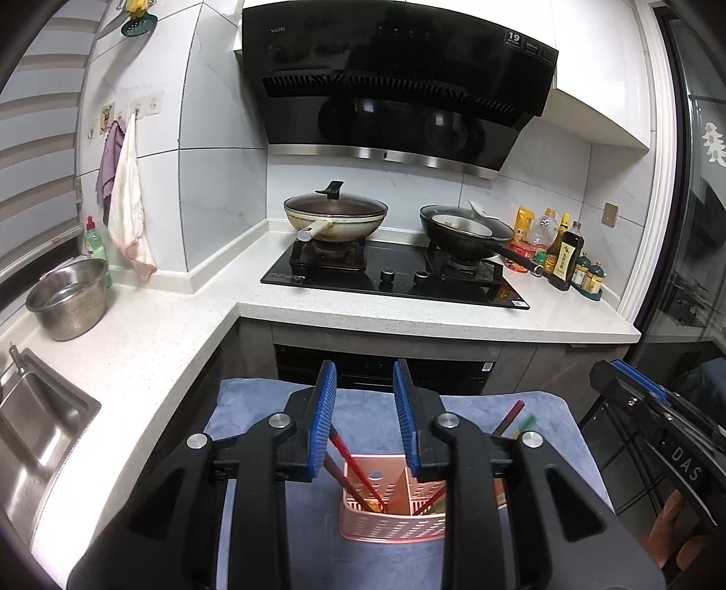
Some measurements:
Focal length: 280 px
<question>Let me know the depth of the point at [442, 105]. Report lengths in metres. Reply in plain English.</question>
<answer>Relative to the camera, the point at [442, 105] sits at a depth of 0.725 metres.</answer>
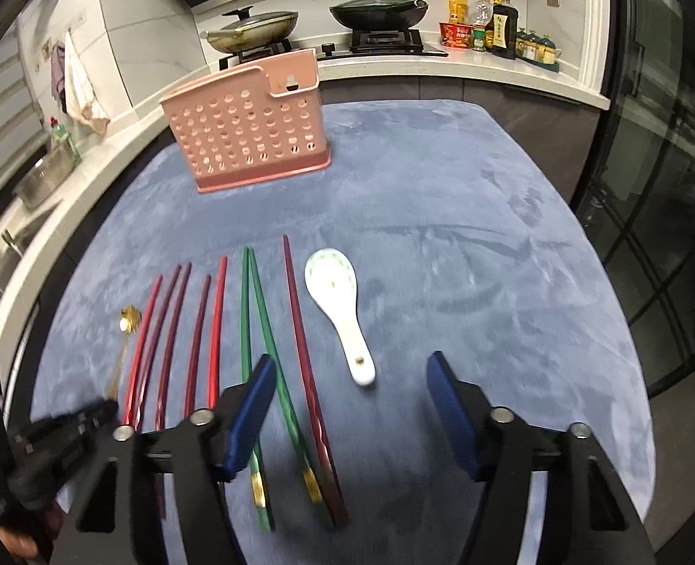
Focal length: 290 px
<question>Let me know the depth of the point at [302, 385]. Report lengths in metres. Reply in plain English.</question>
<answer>Relative to the camera, the point at [302, 385] sits at a depth of 0.184 metres.</answer>
